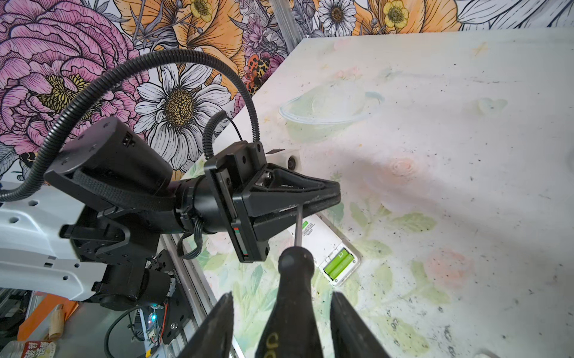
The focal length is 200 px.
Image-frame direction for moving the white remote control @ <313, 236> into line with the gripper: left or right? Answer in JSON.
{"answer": "left"}
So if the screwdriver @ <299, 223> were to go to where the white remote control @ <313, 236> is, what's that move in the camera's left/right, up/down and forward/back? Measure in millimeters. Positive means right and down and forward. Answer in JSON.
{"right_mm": 39, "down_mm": 48, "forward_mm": 179}
